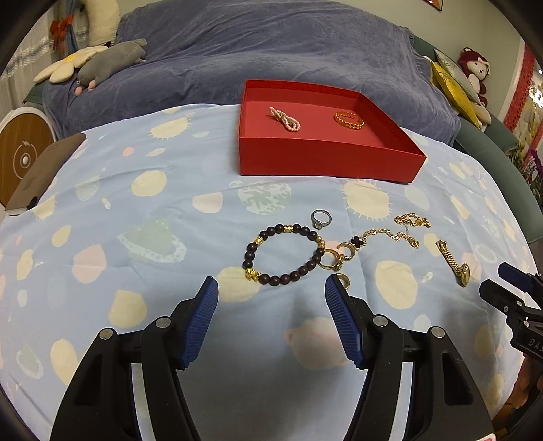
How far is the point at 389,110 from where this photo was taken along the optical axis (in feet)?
2.342

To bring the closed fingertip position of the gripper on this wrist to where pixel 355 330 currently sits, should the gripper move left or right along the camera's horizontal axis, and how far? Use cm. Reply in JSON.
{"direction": "right", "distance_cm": 3.3}

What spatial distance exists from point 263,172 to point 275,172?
0.044 ft

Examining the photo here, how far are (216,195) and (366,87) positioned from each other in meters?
0.856

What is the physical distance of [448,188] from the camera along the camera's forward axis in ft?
0.883

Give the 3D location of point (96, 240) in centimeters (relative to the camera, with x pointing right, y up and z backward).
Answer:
(-18.0, -1.3, -15.9)

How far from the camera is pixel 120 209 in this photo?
18.4cm

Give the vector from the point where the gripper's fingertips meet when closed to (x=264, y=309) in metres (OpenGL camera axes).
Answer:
(-0.006, -0.025, -0.015)

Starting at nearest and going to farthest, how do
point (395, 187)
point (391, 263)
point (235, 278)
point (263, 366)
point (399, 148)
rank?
1. point (263, 366)
2. point (235, 278)
3. point (391, 263)
4. point (395, 187)
5. point (399, 148)

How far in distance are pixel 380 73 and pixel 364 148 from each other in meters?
1.044

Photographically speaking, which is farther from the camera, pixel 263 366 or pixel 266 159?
pixel 266 159

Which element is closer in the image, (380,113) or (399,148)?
(399,148)

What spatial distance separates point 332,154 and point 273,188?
0.245ft

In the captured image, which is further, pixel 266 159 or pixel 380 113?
pixel 380 113

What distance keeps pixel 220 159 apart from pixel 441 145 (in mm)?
541

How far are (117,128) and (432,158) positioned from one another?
0.636m

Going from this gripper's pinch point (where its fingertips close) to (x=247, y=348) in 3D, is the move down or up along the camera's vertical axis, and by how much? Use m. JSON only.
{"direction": "down", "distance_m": 0.048}

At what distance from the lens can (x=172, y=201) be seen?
19.6 centimetres

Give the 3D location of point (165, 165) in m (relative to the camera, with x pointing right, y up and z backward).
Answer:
(-0.133, 0.078, -0.229)

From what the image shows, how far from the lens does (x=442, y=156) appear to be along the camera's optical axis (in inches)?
13.72

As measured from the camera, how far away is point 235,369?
0.117m

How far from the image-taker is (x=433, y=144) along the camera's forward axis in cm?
37.8

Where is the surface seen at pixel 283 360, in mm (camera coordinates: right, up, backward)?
(8, -91, -124)

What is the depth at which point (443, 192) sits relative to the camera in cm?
25.4

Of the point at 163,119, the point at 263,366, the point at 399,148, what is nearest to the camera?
the point at 263,366

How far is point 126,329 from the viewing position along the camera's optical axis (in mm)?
117

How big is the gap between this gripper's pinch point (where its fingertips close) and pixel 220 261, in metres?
0.055
